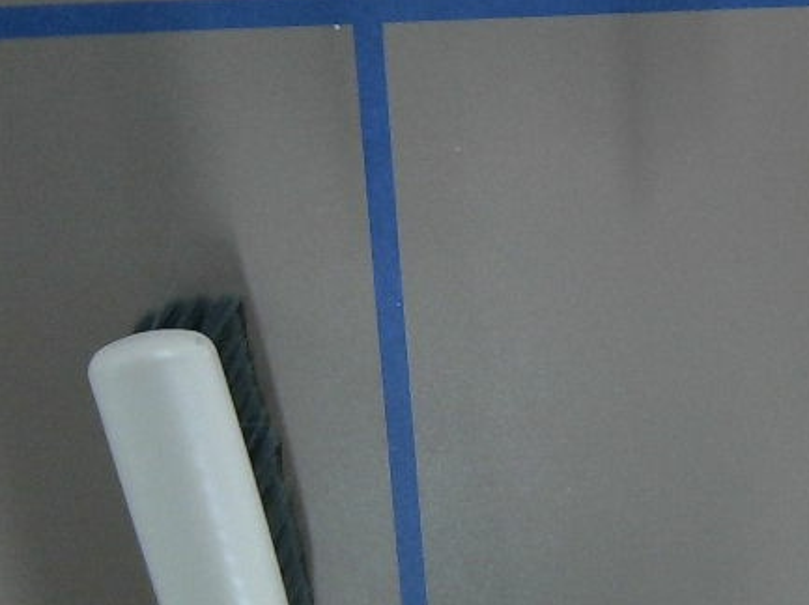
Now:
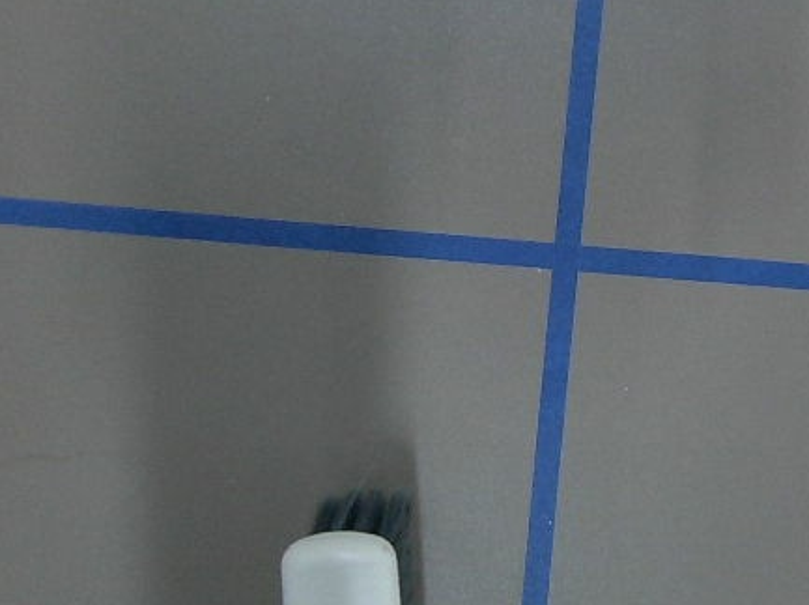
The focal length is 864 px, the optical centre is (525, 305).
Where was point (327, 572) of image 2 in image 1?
[141, 372]
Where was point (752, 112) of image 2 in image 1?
out of view
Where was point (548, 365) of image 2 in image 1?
[367, 133]
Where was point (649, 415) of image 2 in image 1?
[486, 174]
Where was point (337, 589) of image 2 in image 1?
[153, 390]
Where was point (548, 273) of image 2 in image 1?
[348, 29]
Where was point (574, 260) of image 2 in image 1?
[375, 10]
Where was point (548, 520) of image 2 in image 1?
[396, 301]
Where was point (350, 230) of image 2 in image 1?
[112, 7]
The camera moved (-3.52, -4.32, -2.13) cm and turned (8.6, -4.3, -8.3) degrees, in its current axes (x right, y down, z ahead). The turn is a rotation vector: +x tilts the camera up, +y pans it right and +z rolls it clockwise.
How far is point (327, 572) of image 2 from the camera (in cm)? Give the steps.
Same point in image 1: (141, 372)
Lens distortion: small
With the camera's turn undone = (141, 372) rotated by (-8.6, 4.3, 8.3) degrees = (195, 449)
Disparity in x = 195 − 327 = -132 px
Pixels from centre = 195 − 525 = -330 px
Depth = (focal length × move right − pixels from centre × move ahead) / disparity = (864 × (-3.52) − (-330) × (-2.13)) / (-132) = (-3041.28 − 702.9) / (-132) = -3744.18 / (-132) = 28.4 cm
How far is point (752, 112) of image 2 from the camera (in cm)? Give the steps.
Same point in image 1: out of view, so can't triangulate
Estimated depth ≈ 33.1 cm
